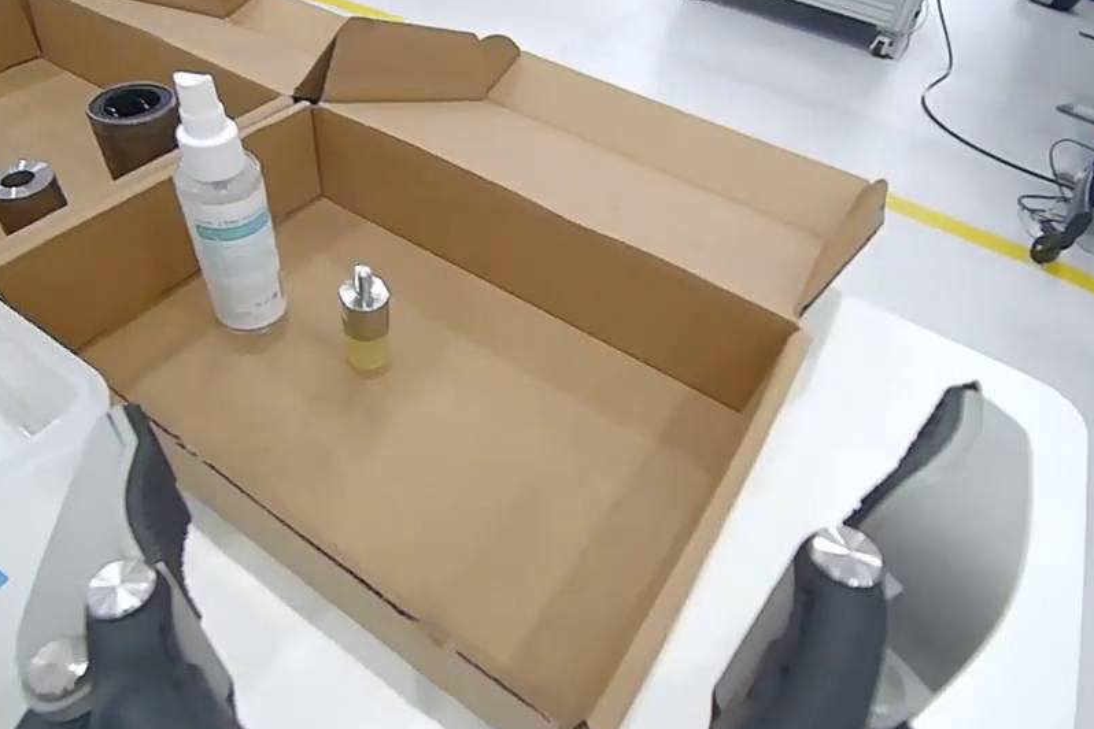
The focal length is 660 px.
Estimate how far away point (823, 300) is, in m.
0.452
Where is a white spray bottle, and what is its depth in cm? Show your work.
Pixel: (221, 185)
Opposite edges: (184, 212), (264, 187)
Size in the image = sqrt((264 - 184)^2 + (212 - 187)^2) = 84 px
Physical size ≈ 3.9 cm
Depth = focal length * physical size / size in the image = 660 * 3.9 / 84 = 30.6 cm
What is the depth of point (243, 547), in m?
0.289
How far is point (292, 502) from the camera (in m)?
0.304
